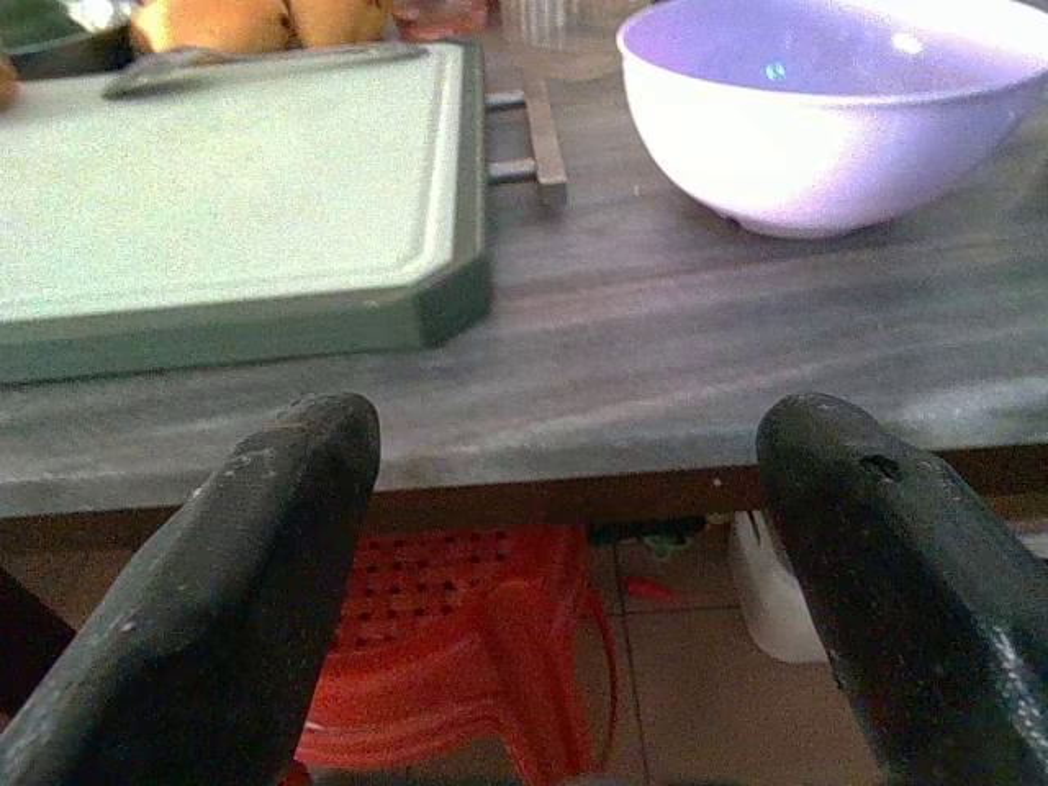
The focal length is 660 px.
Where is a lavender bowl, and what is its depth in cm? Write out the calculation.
Location: (826, 107)
Edge pixels: (632, 119), (1020, 119)
Span in pixels = 1020 − 632 = 388 px
Physical span ≈ 11.3 cm
Depth = focal length × physical span / span in pixels = 660 × 11.3 / 388 = 19.2 cm
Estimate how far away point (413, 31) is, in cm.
47.4
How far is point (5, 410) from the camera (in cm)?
20.2
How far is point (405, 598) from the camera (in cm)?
44.2
